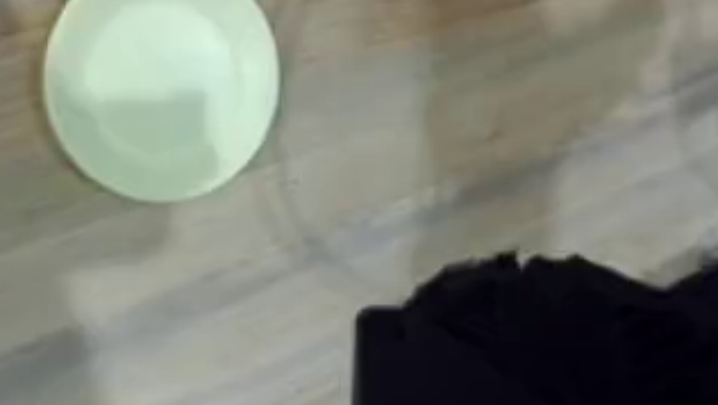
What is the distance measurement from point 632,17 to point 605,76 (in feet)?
0.15

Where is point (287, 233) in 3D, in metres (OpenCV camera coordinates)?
(-0.039, 0.017, 0.448)

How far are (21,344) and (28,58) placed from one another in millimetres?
131

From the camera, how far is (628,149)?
59.6cm

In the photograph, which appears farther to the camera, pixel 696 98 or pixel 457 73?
pixel 696 98

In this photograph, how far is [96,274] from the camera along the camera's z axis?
39.2 cm

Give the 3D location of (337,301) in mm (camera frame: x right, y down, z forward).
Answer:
(-13, 57, 477)

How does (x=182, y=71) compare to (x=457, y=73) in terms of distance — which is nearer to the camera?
(x=182, y=71)

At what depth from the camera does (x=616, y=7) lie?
1.835ft

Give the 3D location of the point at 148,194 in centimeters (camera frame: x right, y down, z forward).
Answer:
(-10.2, -0.4, 39.6)

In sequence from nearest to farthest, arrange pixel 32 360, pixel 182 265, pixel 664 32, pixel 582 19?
pixel 32 360 < pixel 182 265 < pixel 582 19 < pixel 664 32

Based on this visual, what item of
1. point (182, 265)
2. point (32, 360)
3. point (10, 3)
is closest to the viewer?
point (10, 3)

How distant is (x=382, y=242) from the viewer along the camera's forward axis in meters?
0.49

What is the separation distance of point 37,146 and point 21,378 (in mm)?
109

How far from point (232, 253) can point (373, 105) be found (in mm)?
114

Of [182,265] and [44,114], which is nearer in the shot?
[44,114]

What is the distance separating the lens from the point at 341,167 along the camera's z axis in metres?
0.46

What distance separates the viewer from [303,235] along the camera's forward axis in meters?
0.46

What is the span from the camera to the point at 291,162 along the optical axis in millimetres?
441

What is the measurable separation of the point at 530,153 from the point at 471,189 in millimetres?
52

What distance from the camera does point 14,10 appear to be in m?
0.35

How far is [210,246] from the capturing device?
423 millimetres

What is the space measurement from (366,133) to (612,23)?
0.21 meters
